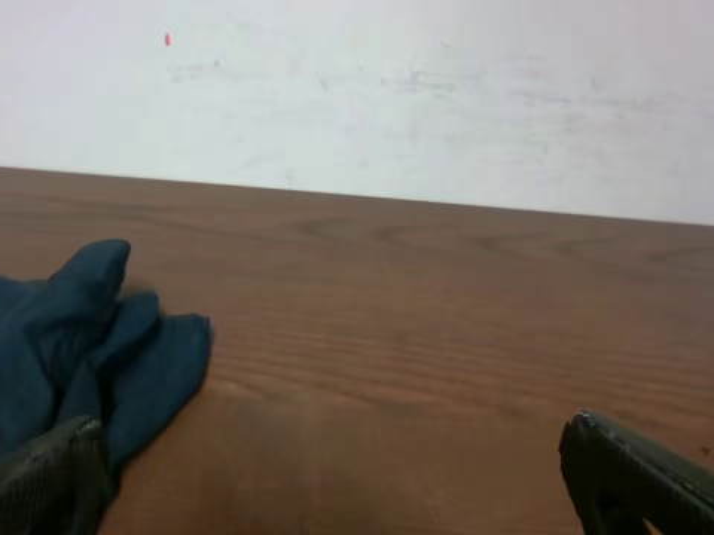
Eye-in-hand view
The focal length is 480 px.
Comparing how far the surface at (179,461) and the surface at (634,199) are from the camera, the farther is the surface at (634,199).
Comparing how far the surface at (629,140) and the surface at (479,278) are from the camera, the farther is the surface at (629,140).
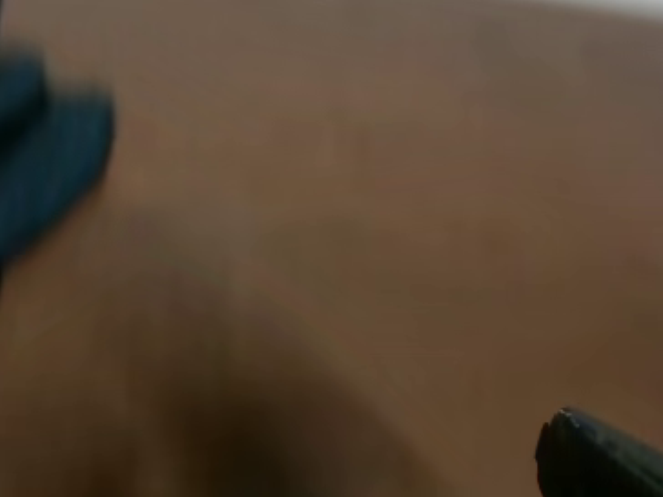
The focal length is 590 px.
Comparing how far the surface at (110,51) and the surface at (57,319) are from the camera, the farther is the surface at (110,51).
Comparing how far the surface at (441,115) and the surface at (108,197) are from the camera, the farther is the surface at (441,115).
